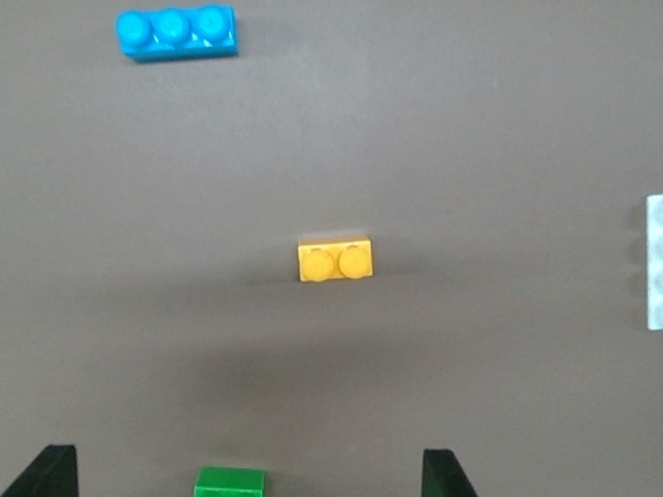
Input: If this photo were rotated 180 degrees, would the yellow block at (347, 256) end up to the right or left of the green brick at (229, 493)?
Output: left
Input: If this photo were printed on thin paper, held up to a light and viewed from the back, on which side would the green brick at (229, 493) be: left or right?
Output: right
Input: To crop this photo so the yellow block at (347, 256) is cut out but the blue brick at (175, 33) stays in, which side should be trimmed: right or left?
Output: right
